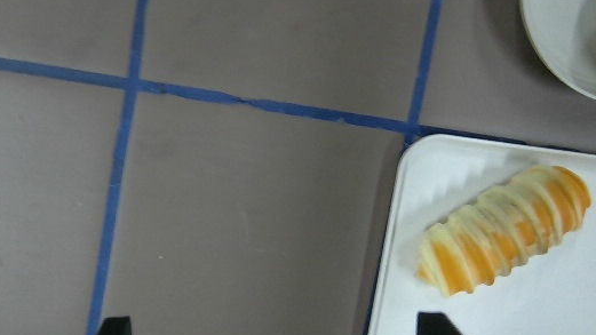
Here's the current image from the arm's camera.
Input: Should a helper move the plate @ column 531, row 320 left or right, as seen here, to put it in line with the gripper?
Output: left
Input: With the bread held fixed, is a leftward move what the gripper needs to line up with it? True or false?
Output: false
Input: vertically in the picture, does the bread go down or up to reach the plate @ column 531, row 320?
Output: down
